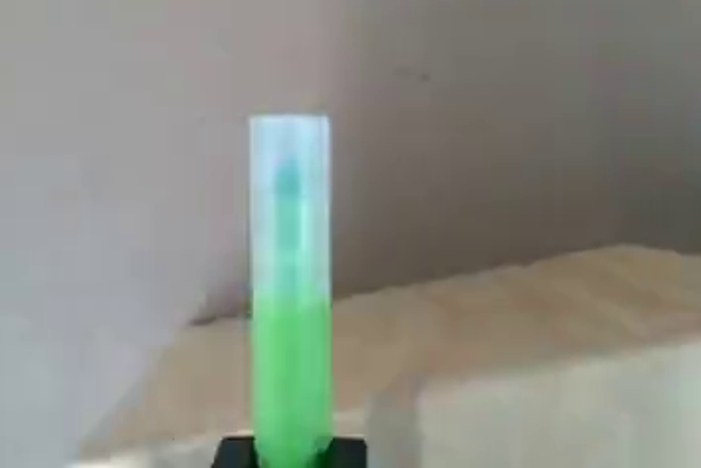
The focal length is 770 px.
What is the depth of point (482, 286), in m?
0.395
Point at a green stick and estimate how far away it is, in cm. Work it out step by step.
Location: (288, 320)
Opposite edges: (250, 404), (331, 404)
Span in pixels = 331 - 250 = 81 px
Actual span ≈ 1.6 cm
Depth = focal length * actual span / span in pixels = 770 * 1.6 / 81 = 15.2 cm
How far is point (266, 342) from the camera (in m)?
0.148
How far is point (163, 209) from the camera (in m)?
0.431
